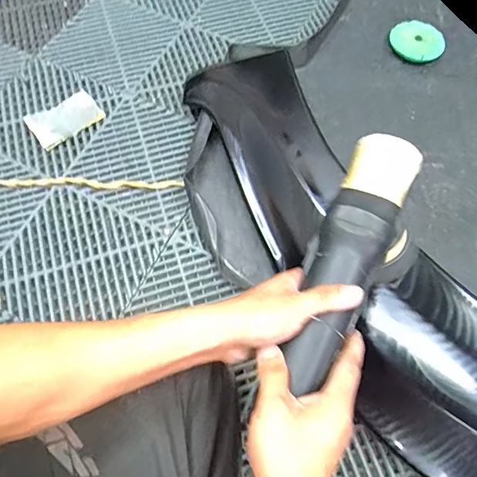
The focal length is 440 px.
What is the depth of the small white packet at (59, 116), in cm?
71.3
